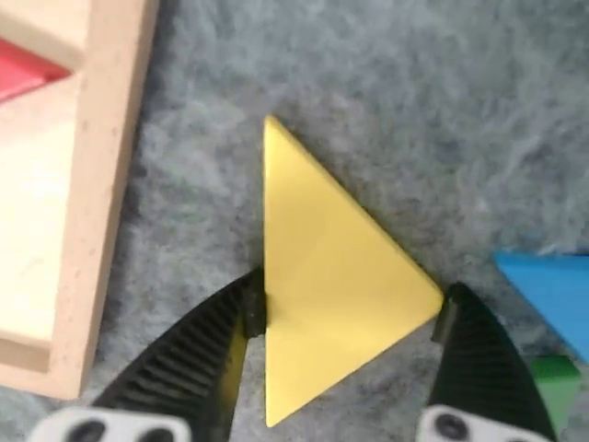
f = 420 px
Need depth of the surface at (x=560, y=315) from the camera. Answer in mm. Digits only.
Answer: 112
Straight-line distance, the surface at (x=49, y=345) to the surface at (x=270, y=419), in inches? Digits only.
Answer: 2.9
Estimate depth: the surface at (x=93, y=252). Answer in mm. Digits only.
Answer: 105
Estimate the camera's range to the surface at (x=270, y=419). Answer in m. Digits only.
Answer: 0.141
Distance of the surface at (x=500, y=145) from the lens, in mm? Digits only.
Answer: 95
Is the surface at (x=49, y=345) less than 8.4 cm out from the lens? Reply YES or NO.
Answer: NO
